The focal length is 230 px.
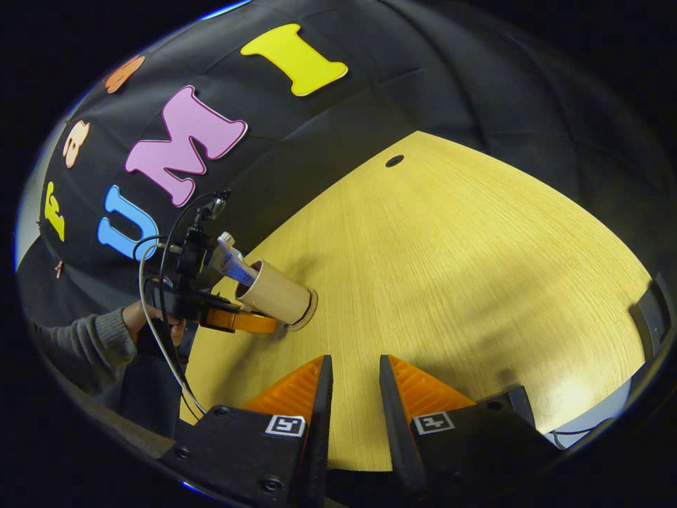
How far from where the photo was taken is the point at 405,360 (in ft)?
0.629

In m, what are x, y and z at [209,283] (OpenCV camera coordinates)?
(-0.582, 0.145, 0.900)

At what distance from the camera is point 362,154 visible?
60.9 centimetres

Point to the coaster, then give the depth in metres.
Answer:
[310,310], 0.338 metres

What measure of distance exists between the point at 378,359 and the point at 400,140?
63.5 cm

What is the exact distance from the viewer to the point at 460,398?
0.256ft

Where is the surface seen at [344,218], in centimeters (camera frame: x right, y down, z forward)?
(1.3, -8.6, 47.4)

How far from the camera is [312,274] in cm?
42.0

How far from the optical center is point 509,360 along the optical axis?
12.3 cm

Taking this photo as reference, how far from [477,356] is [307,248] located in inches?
16.52

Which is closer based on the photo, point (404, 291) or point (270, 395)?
point (270, 395)

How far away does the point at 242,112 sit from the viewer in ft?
1.466

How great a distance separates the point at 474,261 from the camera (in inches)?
8.18

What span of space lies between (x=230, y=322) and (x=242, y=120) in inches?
21.83

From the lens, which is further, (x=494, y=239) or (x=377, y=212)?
(x=377, y=212)

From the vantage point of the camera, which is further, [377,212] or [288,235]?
[288,235]

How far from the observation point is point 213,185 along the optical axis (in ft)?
1.919

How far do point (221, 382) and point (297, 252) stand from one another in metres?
0.409
